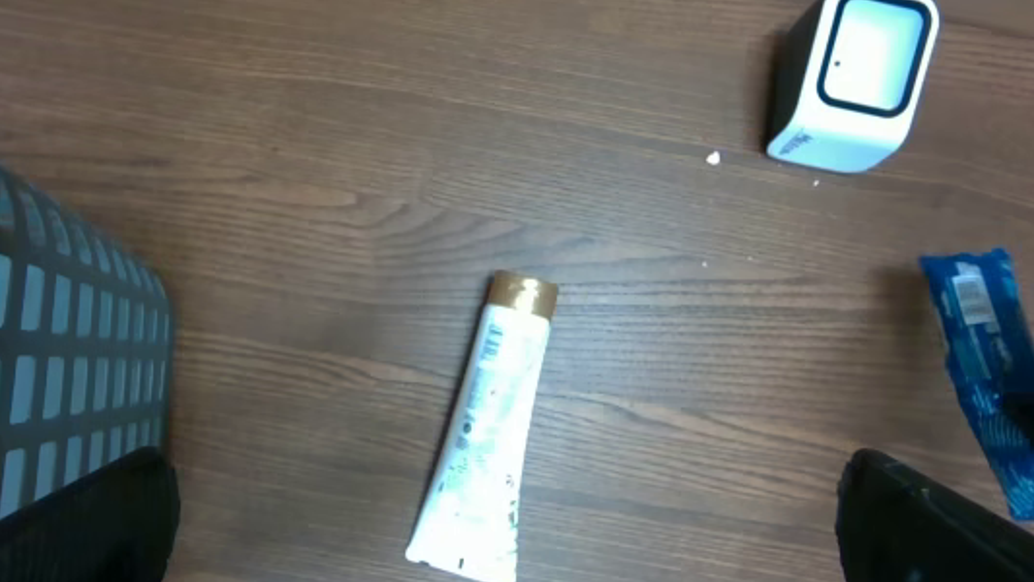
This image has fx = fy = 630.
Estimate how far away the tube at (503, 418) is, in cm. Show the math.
Physical size: about 20.9 cm
Opposite edges: (458, 572), (544, 284)
Size in pixels = sqrt((544 - 458)^2 + (572 - 284)^2) = 301 px
Distance = focal length * physical size / size in pixels = 630 * 20.9 / 301 = 43.7 cm
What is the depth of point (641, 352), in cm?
48.6
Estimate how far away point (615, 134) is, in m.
0.514
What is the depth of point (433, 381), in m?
0.469
